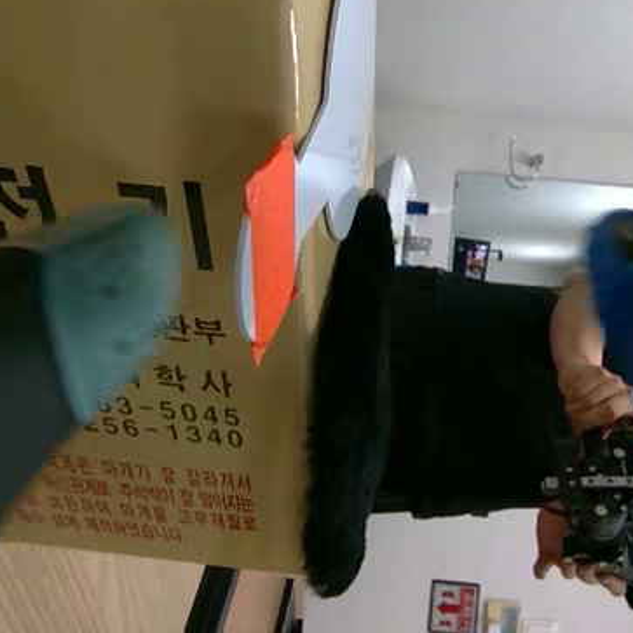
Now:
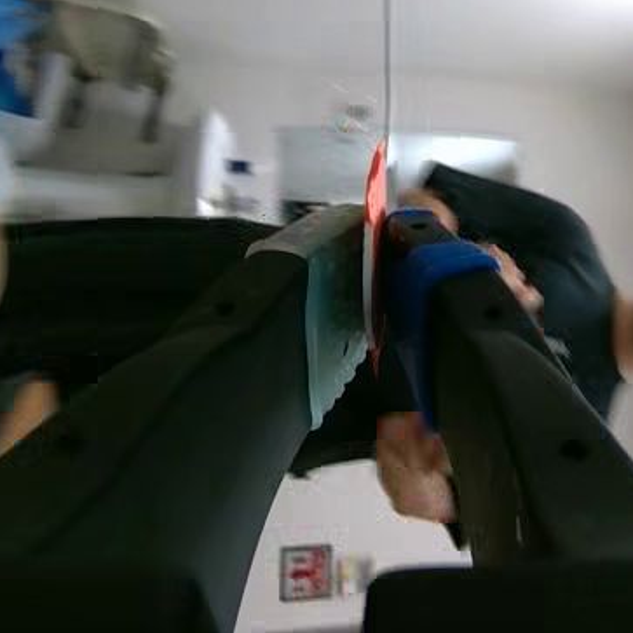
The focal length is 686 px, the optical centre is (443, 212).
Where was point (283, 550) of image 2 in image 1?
[434, 582]
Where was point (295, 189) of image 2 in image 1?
[464, 227]
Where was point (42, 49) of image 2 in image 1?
hidden
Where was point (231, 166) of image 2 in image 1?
[410, 207]
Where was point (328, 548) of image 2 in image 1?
[477, 587]
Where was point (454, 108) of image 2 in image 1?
[627, 160]
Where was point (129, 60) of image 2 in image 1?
hidden
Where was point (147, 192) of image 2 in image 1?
hidden
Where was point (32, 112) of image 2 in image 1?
hidden
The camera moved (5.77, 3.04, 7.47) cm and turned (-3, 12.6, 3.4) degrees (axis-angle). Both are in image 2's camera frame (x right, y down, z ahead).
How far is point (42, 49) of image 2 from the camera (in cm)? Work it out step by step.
In image 1: hidden, so can't triangulate
Depth ≈ 180.7 cm
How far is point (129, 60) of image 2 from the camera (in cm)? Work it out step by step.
In image 1: hidden, so can't triangulate
Depth ≈ 179.2 cm
